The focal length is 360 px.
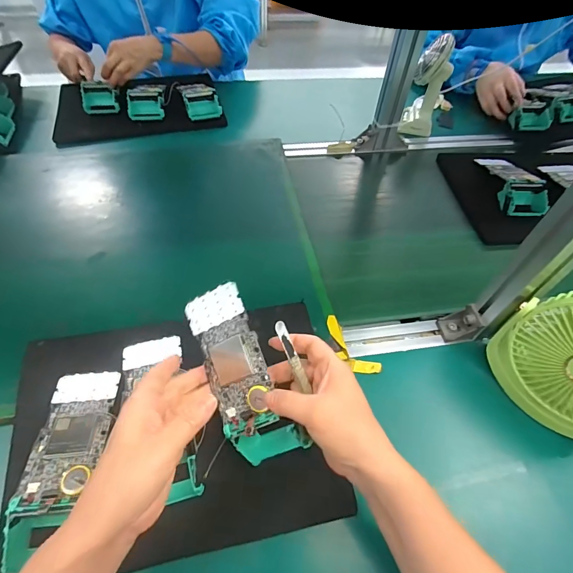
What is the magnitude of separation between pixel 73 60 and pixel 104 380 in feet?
2.546

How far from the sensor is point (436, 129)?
0.837 m

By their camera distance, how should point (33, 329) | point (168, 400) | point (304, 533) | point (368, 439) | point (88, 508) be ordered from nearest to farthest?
point (88, 508) < point (368, 439) < point (168, 400) < point (304, 533) < point (33, 329)

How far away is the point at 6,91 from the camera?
823mm

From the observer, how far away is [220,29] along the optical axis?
83.7 centimetres

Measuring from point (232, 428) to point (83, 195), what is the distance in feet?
1.891

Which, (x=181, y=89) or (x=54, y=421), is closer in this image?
(x=54, y=421)

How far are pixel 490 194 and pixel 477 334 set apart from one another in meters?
0.331

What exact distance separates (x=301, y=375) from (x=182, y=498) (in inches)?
6.34

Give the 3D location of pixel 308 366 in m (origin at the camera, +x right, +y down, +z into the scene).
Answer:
(0.022, 0.078, 0.350)

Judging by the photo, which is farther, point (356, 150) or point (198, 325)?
point (356, 150)

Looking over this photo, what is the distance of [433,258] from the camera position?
677mm

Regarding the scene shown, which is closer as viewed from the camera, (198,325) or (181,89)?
(198,325)

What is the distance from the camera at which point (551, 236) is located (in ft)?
1.171

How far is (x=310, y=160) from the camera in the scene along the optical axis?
0.753 meters

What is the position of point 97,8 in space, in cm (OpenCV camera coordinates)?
(-48.2, -71.0, 91.7)

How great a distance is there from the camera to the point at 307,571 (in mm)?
354

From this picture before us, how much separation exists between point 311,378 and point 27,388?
1.051ft

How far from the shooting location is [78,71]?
32.01 inches

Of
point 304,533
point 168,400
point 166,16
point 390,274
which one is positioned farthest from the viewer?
point 166,16

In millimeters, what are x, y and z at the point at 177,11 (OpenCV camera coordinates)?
(-267, -672, 878)

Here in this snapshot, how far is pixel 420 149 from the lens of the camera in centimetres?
77.5

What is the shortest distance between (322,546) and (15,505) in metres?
0.286
